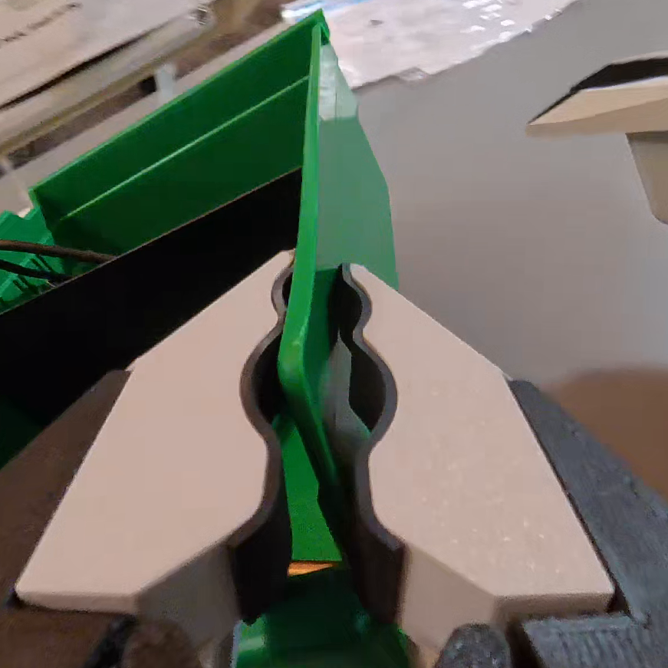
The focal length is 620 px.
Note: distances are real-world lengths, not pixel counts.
Tell me how far it is between the point at (9, 278) and the point at (64, 156).
Answer: Somewhere around 16.8 in.
Guess how far the point at (64, 156) is from the lens.
Answer: 26.5 in, roughly.
Guess how far the point at (200, 521) is from the lens.
Answer: 2.9 in, roughly.
Is distance camera to the point at (263, 389) smaller than 3 in?
Answer: no
Camera distance of the point at (650, 641)?
Answer: About 2.5 in.
Depth of the point at (65, 382) from the viewer?
Answer: It's roughly 10.9 in from the lens.
